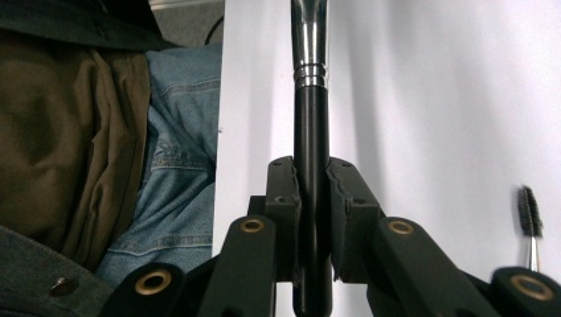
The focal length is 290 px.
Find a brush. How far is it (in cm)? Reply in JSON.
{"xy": [531, 221], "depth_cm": 14.7}
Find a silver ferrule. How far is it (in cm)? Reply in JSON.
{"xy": [306, 58], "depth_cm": 9.6}
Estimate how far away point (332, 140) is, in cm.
18.5
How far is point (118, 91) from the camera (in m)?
0.298
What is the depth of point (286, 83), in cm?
20.5
